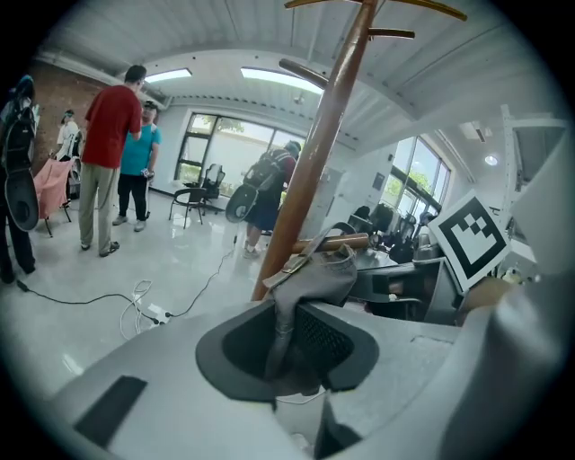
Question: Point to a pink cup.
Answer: no pink cup in this image

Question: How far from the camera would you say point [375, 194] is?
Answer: roughly 3.3 meters

